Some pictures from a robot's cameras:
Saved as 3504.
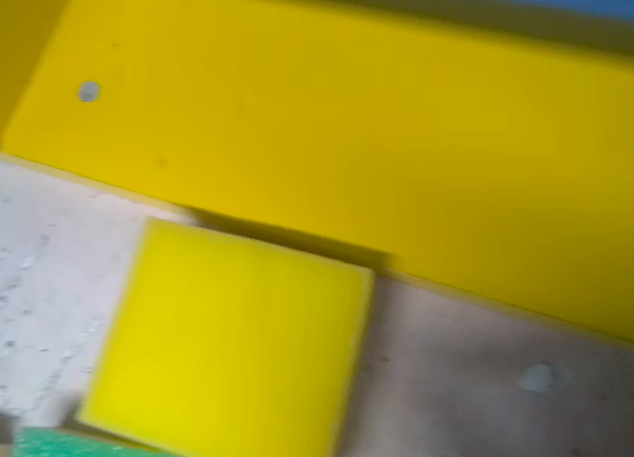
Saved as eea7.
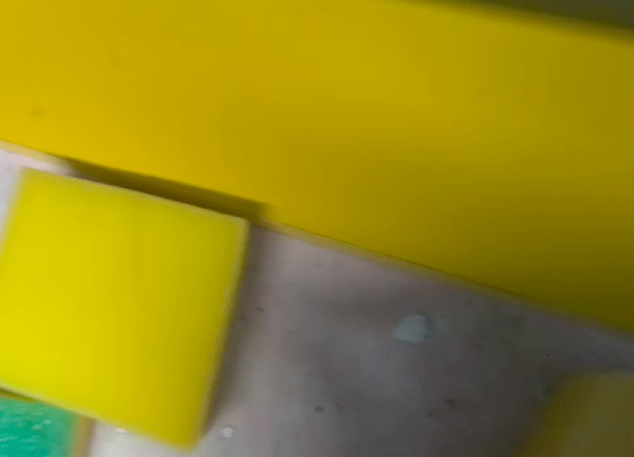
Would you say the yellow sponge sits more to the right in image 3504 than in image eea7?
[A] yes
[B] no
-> A
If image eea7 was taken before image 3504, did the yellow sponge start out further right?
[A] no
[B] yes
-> A
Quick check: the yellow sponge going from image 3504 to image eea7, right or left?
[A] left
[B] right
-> A
